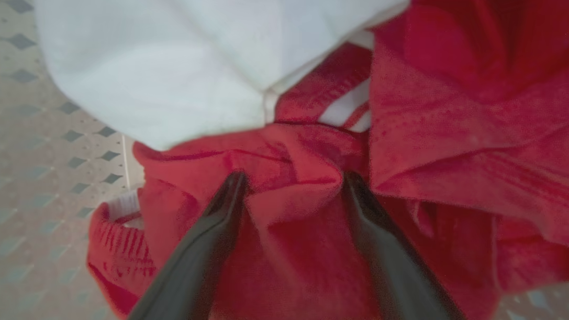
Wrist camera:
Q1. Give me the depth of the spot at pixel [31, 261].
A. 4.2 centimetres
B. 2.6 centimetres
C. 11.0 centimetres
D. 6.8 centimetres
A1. C.

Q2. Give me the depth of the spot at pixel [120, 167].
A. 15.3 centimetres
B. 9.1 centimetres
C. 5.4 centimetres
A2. A.

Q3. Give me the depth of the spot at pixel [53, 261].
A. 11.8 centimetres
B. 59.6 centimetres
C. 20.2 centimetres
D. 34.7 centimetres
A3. A.

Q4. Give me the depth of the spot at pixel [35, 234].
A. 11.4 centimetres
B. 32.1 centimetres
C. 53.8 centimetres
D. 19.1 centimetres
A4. A.

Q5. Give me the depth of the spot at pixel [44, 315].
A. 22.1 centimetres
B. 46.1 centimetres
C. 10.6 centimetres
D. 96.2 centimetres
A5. C.

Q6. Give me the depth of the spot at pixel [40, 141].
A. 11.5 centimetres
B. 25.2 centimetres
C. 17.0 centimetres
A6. A.

